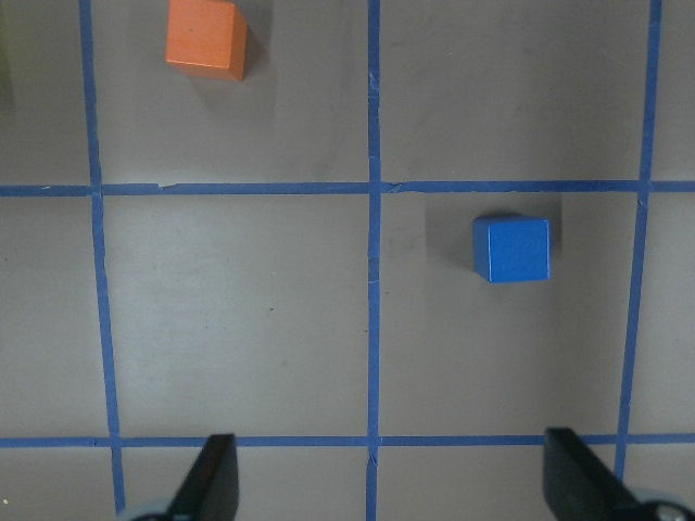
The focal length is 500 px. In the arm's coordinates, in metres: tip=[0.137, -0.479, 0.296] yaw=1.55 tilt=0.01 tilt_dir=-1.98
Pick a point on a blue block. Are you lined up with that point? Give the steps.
Blue block: pixel (510, 244)
Where the gripper would land: (367, 295)
Gap right in the picture ~ 0.115 m
Gap up in the picture ~ 0.047 m
Picture right, in the arm's axes = (cos(yaw), sin(yaw)) = (cos(1.55), sin(1.55)) = (0.021, 1.000)
Picture up, in the arm's axes = (-sin(yaw), cos(yaw)) = (-1.000, 0.021)
Move = gap right * picture right + gap up * picture up = 0.115 * (0.021, 1.000) + 0.047 * (-1.000, 0.021) = (-0.045, 0.116) m
Goal = tip + move = (0.137, -0.479) + (-0.045, 0.116) = (0.092, -0.363) m
Length of the move = sqrt((-0.045)**2 + 0.116**2) = 0.124 m
Lined up (within 0.02 m)? 0.124 >= 0.02, so no
